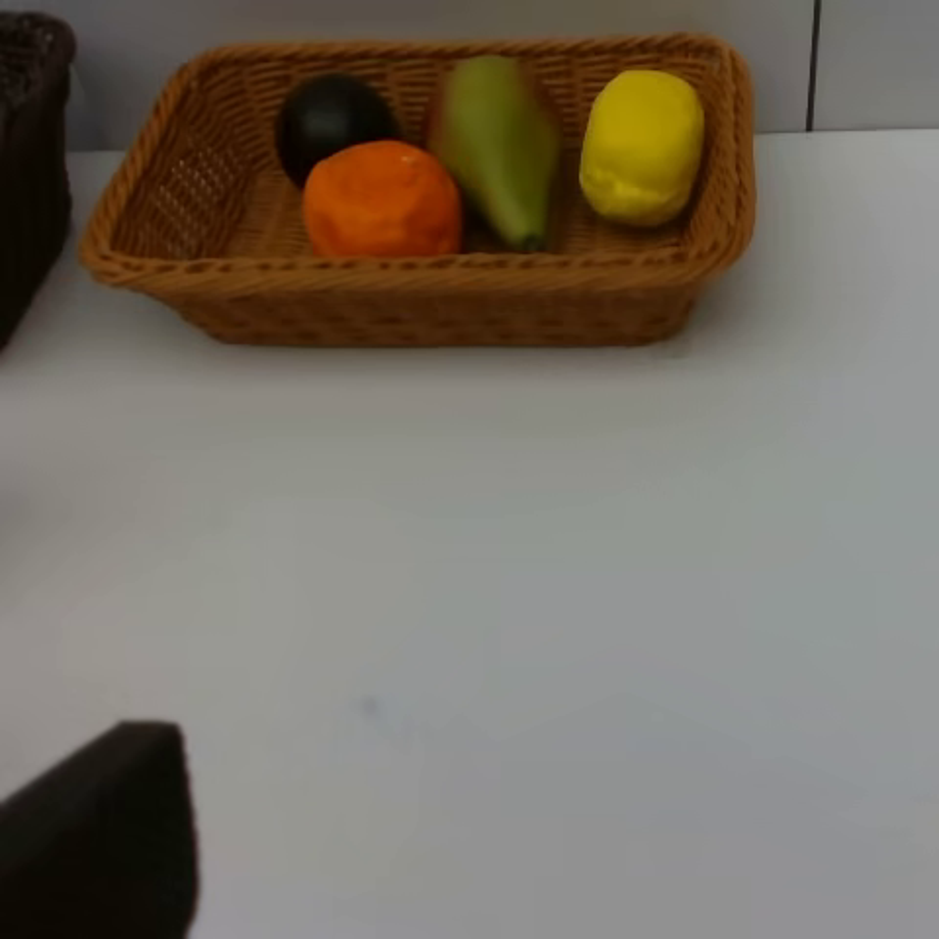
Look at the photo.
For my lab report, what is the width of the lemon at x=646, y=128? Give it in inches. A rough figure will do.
2 inches.

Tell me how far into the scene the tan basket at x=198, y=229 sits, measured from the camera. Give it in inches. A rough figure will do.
23 inches.

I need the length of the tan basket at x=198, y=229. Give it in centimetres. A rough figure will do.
29 centimetres.

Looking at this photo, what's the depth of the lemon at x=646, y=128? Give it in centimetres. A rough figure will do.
56 centimetres.

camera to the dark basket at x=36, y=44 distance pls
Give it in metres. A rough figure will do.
0.58 metres.

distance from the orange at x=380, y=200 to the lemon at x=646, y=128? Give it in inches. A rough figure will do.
5 inches.

